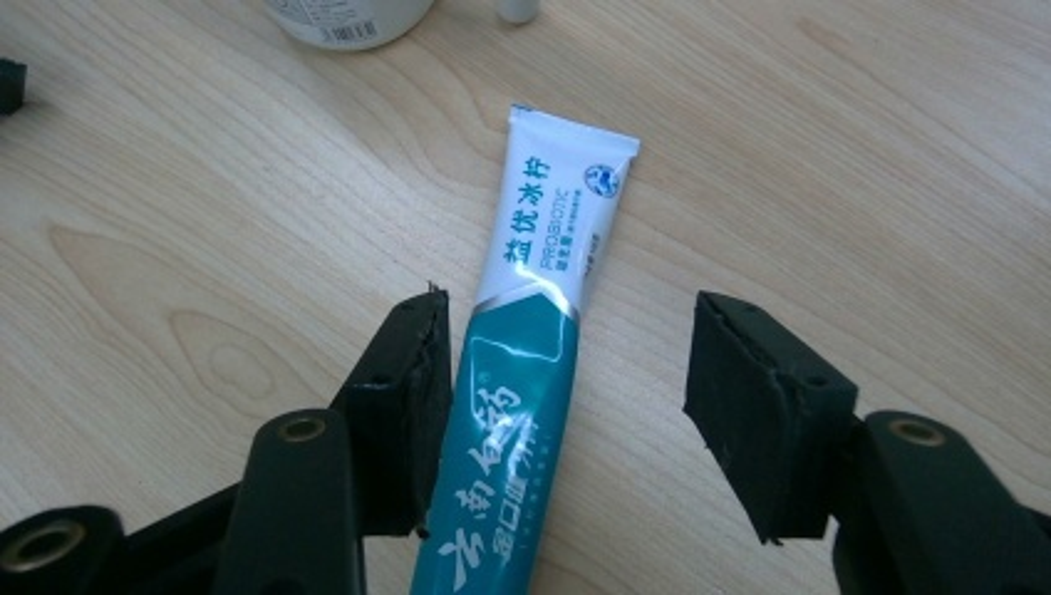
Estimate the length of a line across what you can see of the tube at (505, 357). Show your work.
Real span: about 3.3 cm
Endpoints: (463, 349), (573, 372)
Span in the image = sqrt((573 - 463)^2 + (372 - 349)^2) = 112 px
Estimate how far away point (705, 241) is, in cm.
18.7
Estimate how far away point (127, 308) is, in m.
0.181
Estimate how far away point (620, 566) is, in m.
0.163
